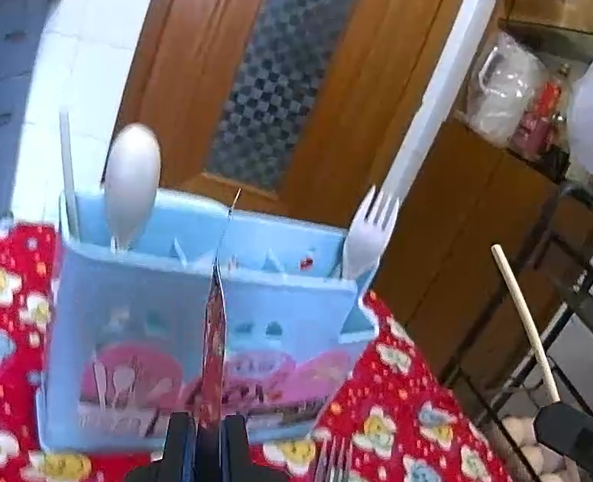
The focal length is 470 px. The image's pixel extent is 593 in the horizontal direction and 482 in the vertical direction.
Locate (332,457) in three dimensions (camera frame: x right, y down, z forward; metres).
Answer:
(0.028, 0.142, 0.291)

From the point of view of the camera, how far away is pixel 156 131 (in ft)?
4.436

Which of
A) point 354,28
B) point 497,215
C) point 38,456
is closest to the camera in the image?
point 38,456

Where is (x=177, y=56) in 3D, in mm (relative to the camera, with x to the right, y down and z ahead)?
(-320, -540, 1263)

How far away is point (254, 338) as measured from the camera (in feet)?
0.752

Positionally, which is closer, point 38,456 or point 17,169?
point 38,456

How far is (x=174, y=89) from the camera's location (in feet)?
4.289

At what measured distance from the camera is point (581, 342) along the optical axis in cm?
67.6

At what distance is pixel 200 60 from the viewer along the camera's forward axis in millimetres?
1283

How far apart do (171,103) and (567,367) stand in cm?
120.1

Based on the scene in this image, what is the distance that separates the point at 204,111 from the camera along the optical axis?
1355mm

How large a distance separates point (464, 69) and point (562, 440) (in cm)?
141.6

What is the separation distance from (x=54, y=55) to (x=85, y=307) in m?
1.328

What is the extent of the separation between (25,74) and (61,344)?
1266 mm

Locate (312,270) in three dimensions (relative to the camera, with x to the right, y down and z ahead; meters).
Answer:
(0.011, 0.019, 0.310)

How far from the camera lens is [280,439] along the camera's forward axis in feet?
0.982

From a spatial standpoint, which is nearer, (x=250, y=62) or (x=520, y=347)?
(x=520, y=347)

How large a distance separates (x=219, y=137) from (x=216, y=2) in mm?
416

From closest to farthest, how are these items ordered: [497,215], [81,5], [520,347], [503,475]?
[503,475], [520,347], [497,215], [81,5]

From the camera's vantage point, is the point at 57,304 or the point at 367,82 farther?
the point at 367,82

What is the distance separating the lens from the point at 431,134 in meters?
1.475

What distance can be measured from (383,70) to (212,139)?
578 mm

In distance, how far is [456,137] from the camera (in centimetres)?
128.4
